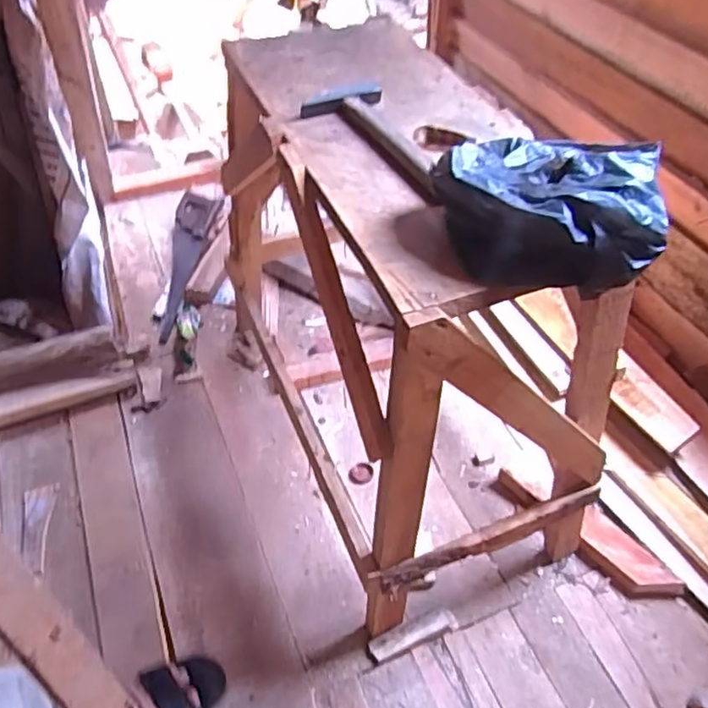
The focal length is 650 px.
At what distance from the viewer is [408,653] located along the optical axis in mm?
988

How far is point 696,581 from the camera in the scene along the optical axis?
1031mm

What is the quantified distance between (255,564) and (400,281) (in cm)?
67.0

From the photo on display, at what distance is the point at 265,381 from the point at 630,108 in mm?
924

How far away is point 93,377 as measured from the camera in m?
1.321

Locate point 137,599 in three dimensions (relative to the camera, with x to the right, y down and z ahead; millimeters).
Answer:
(-345, 391, 1034)

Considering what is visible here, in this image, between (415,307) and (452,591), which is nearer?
(415,307)

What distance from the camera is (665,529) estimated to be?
1.081 m

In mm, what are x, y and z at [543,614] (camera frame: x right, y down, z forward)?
(301, 414, 1027)

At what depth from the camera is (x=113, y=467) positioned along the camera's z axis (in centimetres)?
125.8

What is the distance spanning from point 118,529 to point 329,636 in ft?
1.341

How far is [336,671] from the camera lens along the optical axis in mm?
975

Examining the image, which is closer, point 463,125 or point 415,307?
point 415,307

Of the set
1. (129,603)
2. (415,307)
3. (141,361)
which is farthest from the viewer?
(141,361)

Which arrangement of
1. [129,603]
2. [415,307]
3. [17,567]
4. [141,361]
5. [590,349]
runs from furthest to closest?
[141,361] → [129,603] → [590,349] → [415,307] → [17,567]

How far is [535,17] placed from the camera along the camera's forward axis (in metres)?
1.382

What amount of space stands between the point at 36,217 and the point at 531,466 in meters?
1.397

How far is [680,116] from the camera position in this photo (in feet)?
3.774

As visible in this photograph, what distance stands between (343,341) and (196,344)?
0.733 meters

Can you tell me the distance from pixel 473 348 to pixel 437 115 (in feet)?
1.235

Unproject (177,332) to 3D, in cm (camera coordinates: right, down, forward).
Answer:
(-39.3, -4.7, 144.4)

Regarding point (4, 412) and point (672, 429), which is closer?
point (672, 429)

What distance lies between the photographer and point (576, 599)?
40.98 inches
